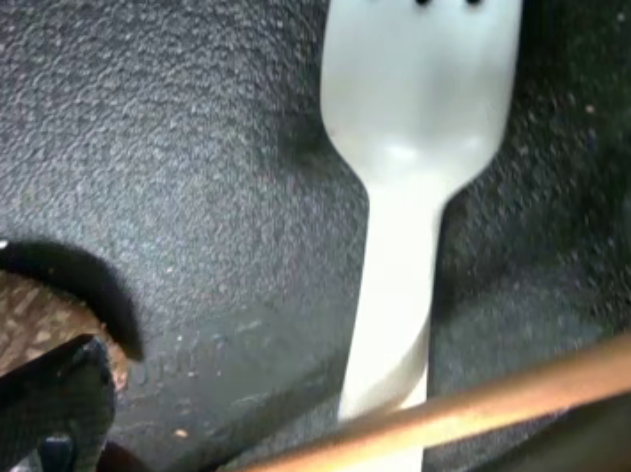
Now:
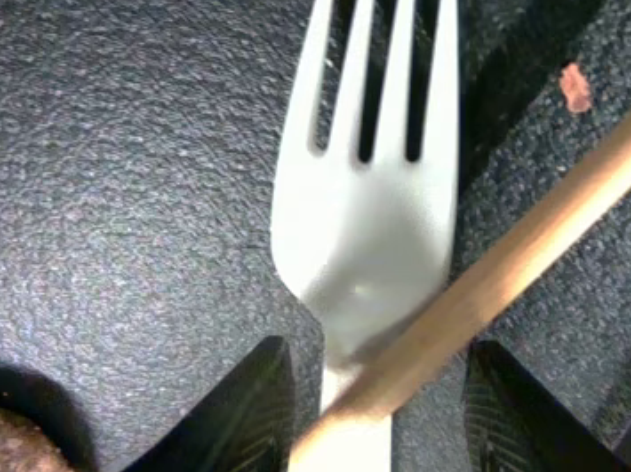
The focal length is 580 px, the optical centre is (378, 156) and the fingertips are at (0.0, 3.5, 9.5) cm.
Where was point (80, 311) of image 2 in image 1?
[120, 185]
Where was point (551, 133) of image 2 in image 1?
out of view
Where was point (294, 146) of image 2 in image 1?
out of view
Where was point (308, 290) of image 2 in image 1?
[350, 148]
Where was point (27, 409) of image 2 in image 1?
[73, 285]
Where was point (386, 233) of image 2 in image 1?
[443, 81]
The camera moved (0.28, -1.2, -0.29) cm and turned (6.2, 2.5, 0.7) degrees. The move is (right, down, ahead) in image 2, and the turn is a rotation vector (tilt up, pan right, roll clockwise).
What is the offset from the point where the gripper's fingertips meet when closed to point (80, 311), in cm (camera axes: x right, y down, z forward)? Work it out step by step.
Match in image 1: (120, 185)
Lens distortion: small
Corrected for the turn = (120, 185) rotated by (-6.2, -2.5, -0.7) degrees = (87, 253)
Parallax in y = 253 - 311 = -58 px
Pixels from centre = 253 - 156 = 97 px
Depth = (focal length × move down - pixels from centre × move ahead) / parallax = (580 × (-1.2) - 97 × (-0.29)) / (-58) = (-696 - (-28.13)) / (-58) = -667.87 / (-58) = 11.5 cm
Right of the camera = (x - centre x) × depth / focal length = (80 - 378) × 11.5 / 580 = -5.9 cm
Down from the camera = (y - centre y) × depth / focal length = (311 - 156) × 11.5 / 580 = 3.1 cm
Offset = (right, down, depth) - fingertips = (-5.9, 3.1, 11.5) - (0.0, 3.5, 9.5) = (-5.9, -0.4, 2.0) cm
Would the fingertips close on that exact spot? no
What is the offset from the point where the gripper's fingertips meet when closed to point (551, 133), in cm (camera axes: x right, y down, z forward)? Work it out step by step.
Match in image 1: out of view, so can't triangulate
Estimated depth ≈ 8.1 cm
Right of the camera = (x - centre x) × depth / focal length = (551 - 378) × 8.1 / 580 = 2.4 cm
Down from the camera = (y - centre y) × depth / focal length = (133 - 156) × 8.1 / 580 = -0.3 cm
Offset = (right, down, depth) - fingertips = (2.4, -0.3, 8.1) - (0.0, 3.5, 9.5) = (2.4, -3.8, -1.4) cm
Would the fingertips close on that exact spot? no
